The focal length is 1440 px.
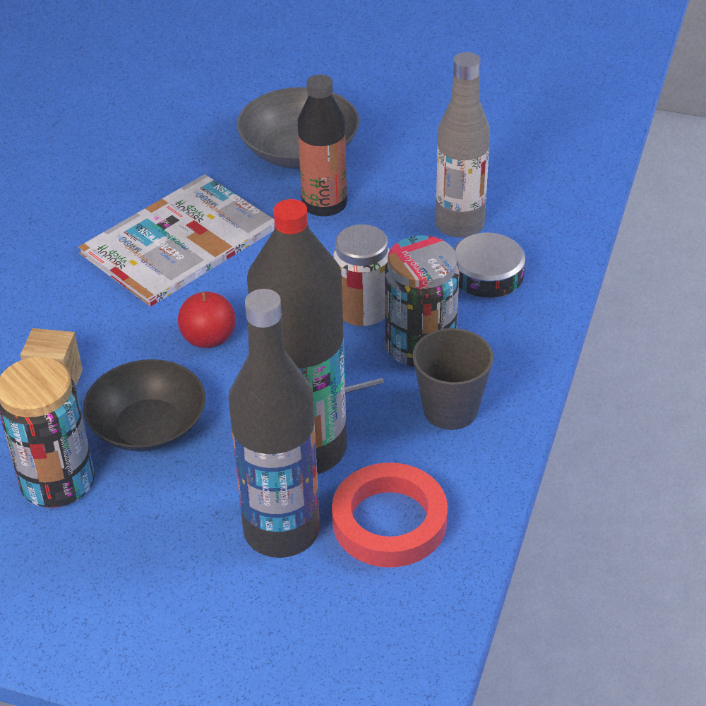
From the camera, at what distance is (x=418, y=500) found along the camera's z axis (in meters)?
1.444

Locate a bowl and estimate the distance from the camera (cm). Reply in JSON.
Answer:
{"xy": [144, 404], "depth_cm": 154.4}

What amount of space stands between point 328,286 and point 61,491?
34.8cm

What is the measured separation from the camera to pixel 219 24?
2100 millimetres

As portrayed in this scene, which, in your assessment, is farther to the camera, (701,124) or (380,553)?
(701,124)

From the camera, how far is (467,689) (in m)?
1.289

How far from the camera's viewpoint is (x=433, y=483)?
143.2 centimetres

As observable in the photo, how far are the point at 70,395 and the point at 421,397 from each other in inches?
14.38

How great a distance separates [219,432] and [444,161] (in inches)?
16.66

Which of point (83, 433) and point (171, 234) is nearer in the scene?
point (83, 433)

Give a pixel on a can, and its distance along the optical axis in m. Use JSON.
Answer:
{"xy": [489, 265], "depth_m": 1.651}

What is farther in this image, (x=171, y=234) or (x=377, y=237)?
(x=171, y=234)

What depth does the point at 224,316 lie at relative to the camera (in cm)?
157.8

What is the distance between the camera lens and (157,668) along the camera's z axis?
1310mm

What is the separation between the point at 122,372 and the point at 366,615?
395 mm

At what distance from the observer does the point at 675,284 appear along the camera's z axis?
2693 mm

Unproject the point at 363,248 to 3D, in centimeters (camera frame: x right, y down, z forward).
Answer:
(1.2, -11.3, 156.6)

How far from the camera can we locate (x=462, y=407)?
58.49 inches

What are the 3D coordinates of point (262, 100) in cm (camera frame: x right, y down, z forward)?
(-11.8, -33.0, 188.7)
